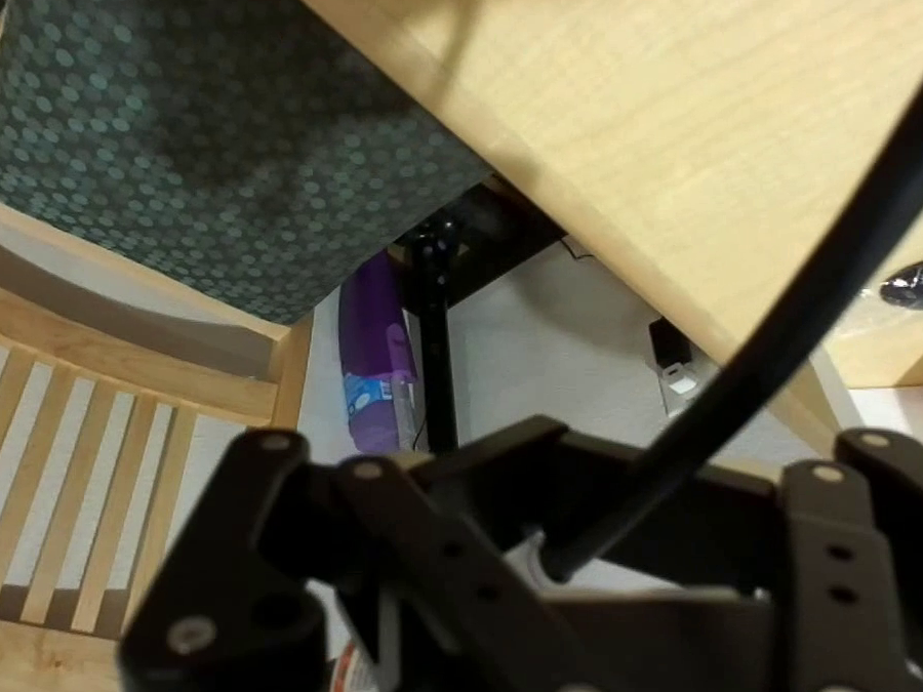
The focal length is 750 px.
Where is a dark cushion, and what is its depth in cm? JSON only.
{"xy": [201, 136], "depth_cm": 68.9}
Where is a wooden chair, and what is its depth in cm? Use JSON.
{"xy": [68, 383], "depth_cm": 81.2}
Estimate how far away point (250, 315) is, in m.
0.895
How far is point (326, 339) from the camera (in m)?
1.178
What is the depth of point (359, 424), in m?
1.135
